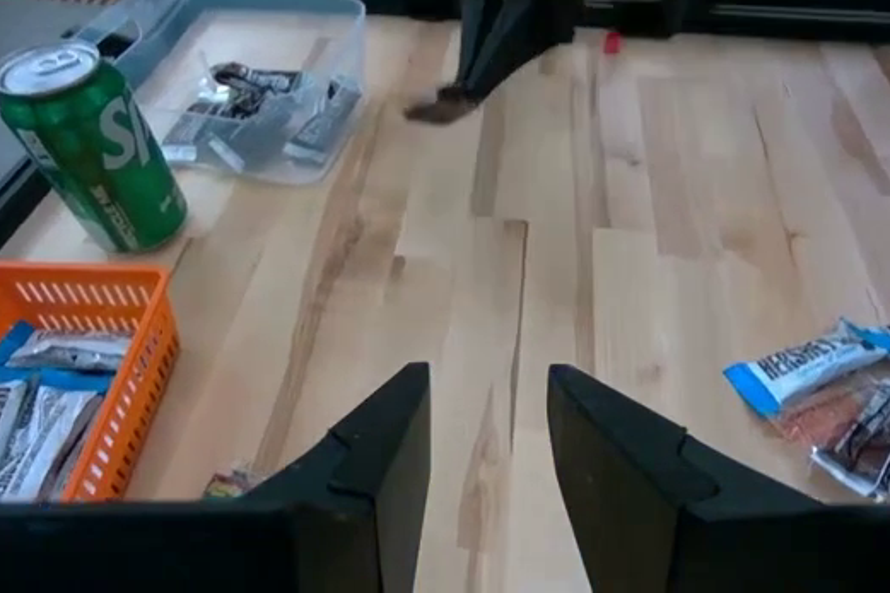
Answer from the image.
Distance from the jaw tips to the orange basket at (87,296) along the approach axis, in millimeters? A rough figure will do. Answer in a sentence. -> The forward offset of the orange basket at (87,296) from the gripper's fingertips along the tool axis is 187 millimeters.
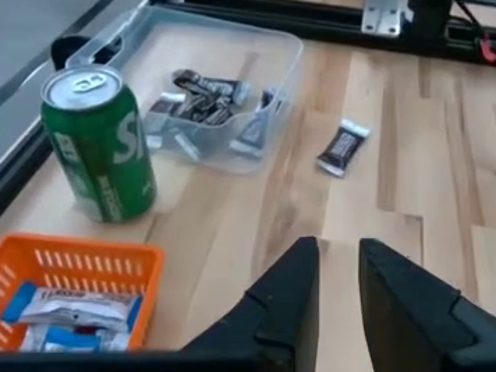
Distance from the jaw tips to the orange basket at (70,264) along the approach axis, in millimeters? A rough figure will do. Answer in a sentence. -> The forward offset of the orange basket at (70,264) from the gripper's fingertips along the tool axis is 175 millimeters.
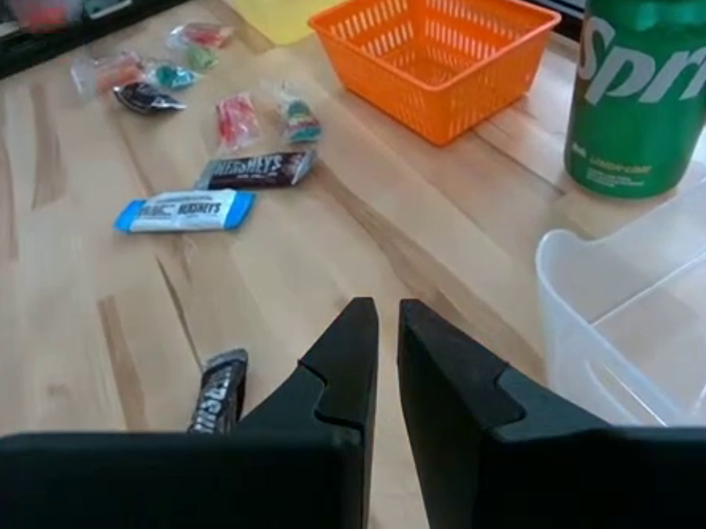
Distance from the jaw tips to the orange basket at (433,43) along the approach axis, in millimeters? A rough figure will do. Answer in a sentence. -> The forward offset of the orange basket at (433,43) from the gripper's fingertips along the tool axis is 376 millimeters.
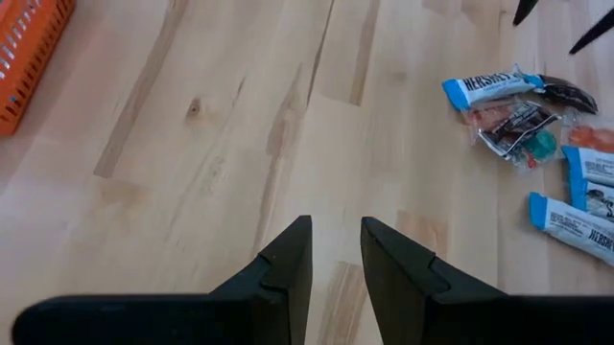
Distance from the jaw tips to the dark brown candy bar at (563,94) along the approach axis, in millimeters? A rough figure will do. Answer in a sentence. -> The forward offset of the dark brown candy bar at (563,94) from the gripper's fingertips along the tool axis is 205 millimeters.
